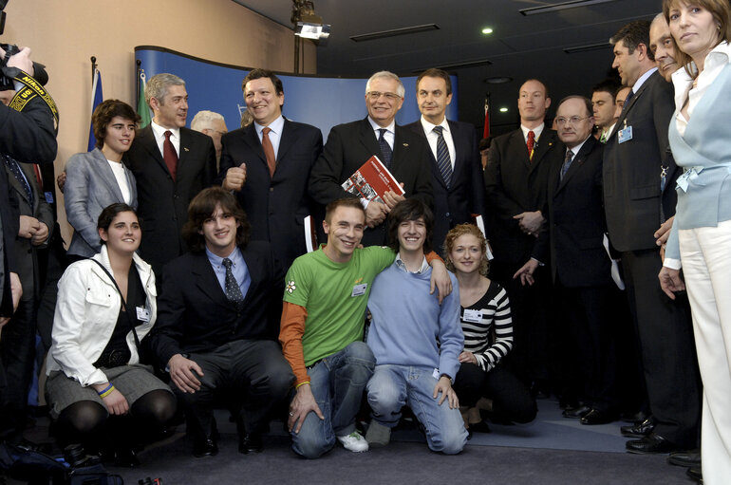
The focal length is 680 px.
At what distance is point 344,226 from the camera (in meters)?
3.08

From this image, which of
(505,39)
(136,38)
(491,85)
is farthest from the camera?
(491,85)

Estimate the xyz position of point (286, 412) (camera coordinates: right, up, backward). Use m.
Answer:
(-0.37, -0.80, -3.22)

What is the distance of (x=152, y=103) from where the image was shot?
384cm

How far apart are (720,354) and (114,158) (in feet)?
9.49

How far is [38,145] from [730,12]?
7.27 feet

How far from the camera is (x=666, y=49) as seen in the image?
2.74 metres

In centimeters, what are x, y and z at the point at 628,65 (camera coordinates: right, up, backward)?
(126, 85, -328)

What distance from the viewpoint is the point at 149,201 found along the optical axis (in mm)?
3580

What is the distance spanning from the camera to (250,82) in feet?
12.0

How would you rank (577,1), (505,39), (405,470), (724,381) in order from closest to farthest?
(724,381), (405,470), (577,1), (505,39)

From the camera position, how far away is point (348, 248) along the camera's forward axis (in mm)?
3096

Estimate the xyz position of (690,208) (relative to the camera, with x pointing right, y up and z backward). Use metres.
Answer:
(1.04, 0.11, -2.19)

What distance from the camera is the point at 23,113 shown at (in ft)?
6.99

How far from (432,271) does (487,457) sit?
2.82ft

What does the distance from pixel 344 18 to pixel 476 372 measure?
4704 millimetres

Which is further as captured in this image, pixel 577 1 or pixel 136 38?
pixel 577 1

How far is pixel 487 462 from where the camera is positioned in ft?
9.10

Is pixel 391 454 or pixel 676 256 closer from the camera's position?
pixel 676 256

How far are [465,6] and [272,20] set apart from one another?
77.6 inches

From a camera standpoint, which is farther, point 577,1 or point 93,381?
point 577,1

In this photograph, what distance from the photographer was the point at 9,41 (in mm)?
4160

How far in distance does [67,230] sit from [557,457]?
3510 millimetres
